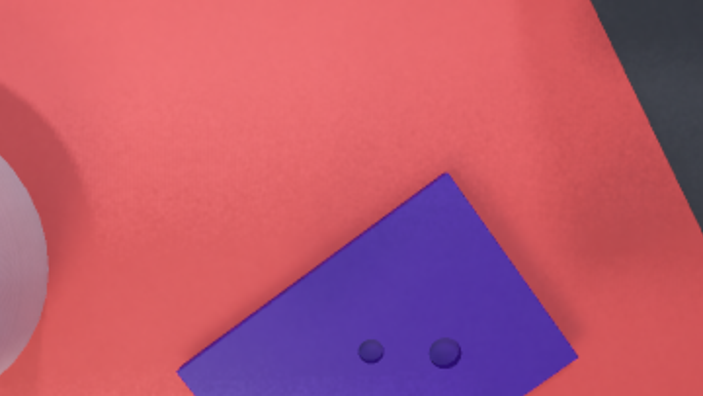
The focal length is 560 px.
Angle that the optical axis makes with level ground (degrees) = 88
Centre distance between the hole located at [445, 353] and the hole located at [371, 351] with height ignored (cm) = 2.6
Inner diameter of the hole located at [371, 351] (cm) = 0.9
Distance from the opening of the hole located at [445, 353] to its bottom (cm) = 0.5
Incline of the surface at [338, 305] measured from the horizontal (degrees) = 0
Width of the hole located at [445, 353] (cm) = 1.1
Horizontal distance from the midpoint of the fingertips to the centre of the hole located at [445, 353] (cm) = 3.0
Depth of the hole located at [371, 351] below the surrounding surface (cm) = 0.4
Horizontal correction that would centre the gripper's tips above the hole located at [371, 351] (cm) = 1.1
